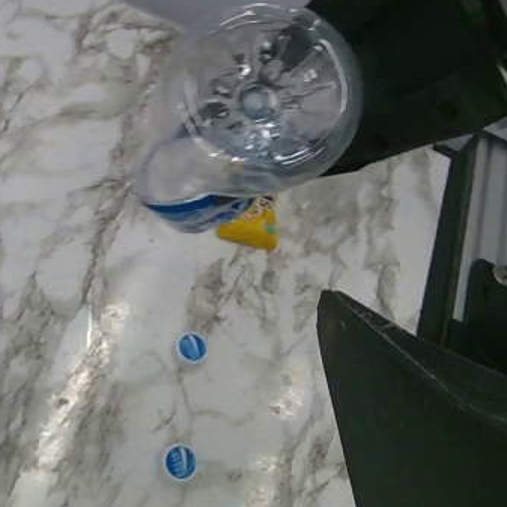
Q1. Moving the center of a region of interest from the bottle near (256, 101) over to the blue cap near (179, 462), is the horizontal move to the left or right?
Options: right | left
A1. left

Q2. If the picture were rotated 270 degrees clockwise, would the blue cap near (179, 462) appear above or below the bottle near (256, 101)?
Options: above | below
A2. below

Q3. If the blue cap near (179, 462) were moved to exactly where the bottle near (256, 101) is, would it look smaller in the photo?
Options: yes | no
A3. no

